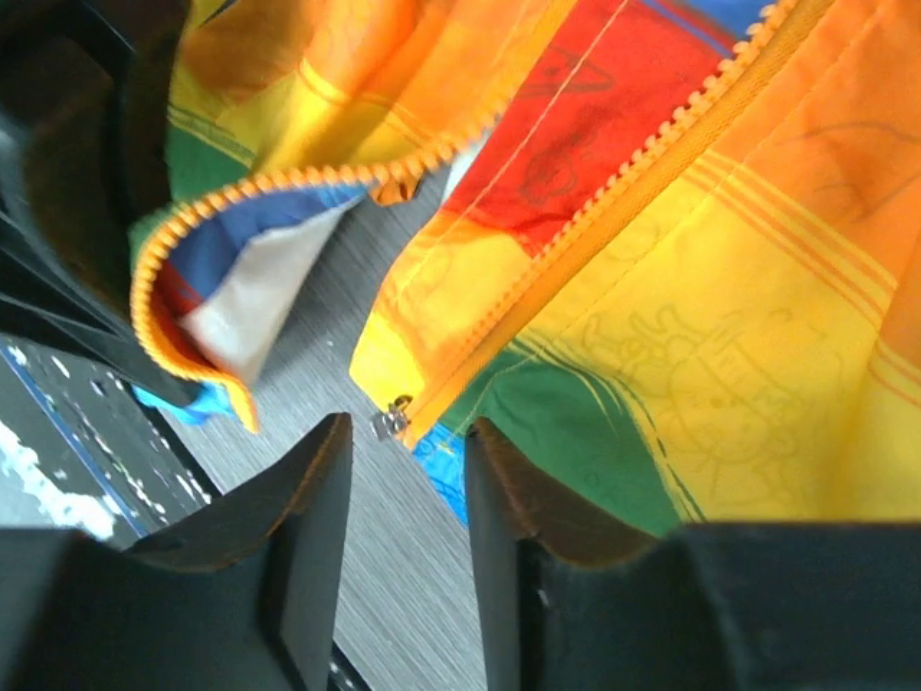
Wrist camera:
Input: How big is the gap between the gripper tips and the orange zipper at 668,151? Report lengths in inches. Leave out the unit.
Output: 3.3
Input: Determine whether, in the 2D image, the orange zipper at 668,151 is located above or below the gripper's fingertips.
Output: above
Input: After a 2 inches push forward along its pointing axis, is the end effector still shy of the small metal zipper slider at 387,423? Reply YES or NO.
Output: NO
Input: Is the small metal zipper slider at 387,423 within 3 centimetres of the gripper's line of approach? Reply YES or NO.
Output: NO
